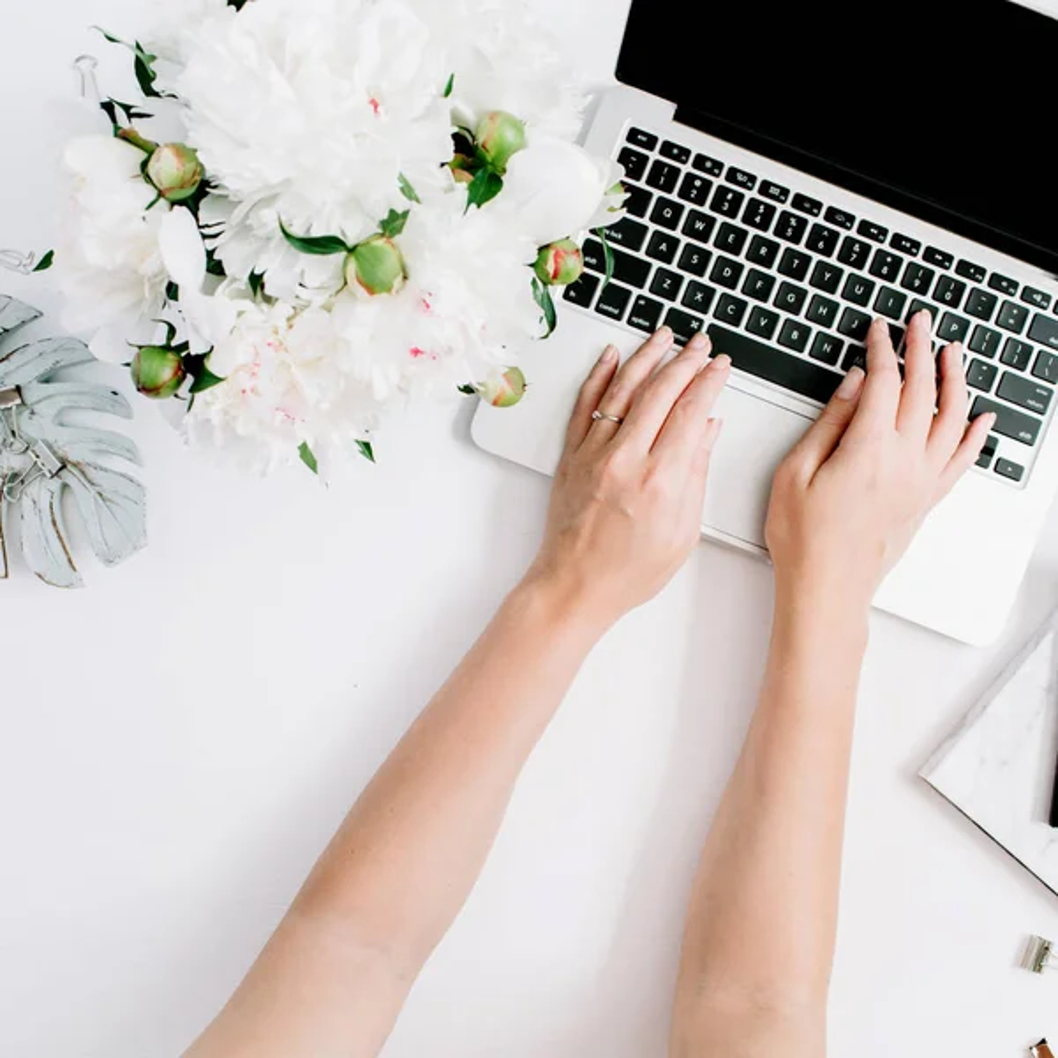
- Check whether the white peony flower at (110, 249) lies at a greater depth than the laptop trackpad. Write 1 for yes and 0 for no.
- 0
- Say which is nearer to the lens: the surface at (208, 57) or the keyboard key at (776, 365).
- the surface at (208, 57)
- Guess how far the surface at (789, 286) is from the lens. A rough figure will do.
- 79 centimetres
- Is it more than 30 centimetres from the camera to the surface at (877, 621)? Write 1 for yes and 0 for no.
- 1
- Estimate depth: the surface at (524, 894). A rough figure will do.
- 81 centimetres
- What's the 3D distance the white peony flower at (110, 249) to the keyboard key at (776, 365)? A rough figure will do.
- 38 centimetres
